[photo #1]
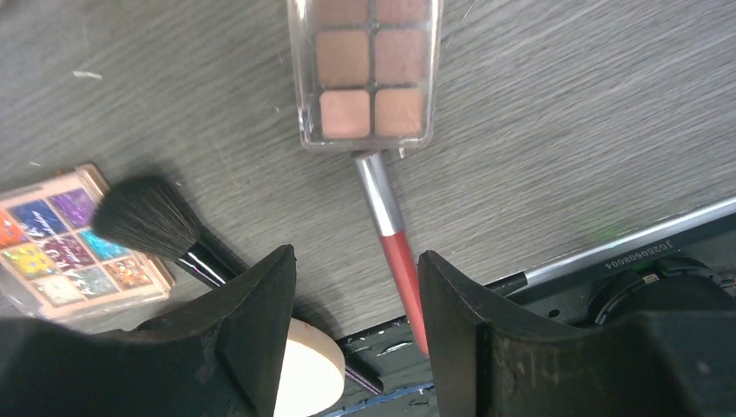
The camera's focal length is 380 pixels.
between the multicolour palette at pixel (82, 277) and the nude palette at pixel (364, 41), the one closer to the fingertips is the nude palette.
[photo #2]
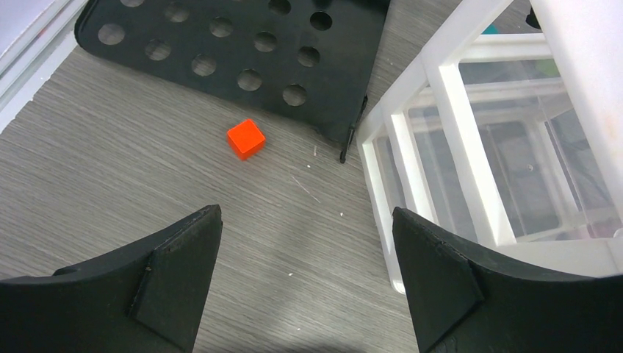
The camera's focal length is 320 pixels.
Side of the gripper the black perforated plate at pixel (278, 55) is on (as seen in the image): left
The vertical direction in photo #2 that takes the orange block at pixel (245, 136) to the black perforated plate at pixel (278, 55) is up.
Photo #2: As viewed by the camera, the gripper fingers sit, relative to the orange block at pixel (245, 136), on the right.
